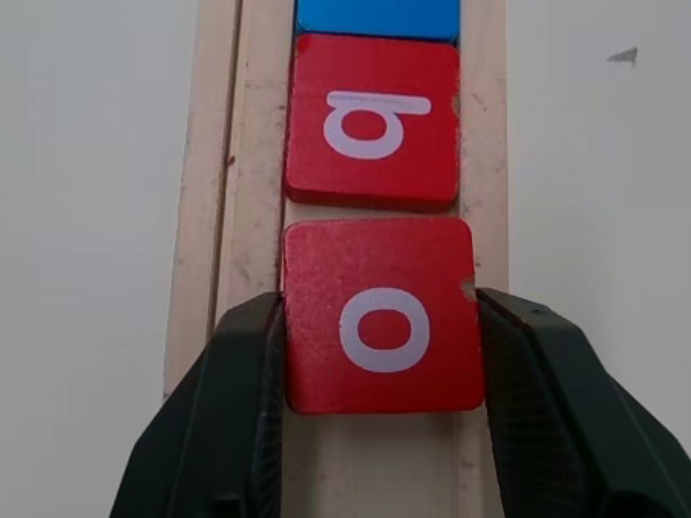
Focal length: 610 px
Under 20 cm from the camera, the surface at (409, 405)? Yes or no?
Yes.

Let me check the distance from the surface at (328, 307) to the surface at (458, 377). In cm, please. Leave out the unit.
2.2

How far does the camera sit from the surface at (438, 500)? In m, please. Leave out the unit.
0.099

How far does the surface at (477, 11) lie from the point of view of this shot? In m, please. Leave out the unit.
0.126

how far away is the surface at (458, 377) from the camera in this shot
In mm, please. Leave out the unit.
92

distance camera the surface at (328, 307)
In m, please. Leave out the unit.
0.095

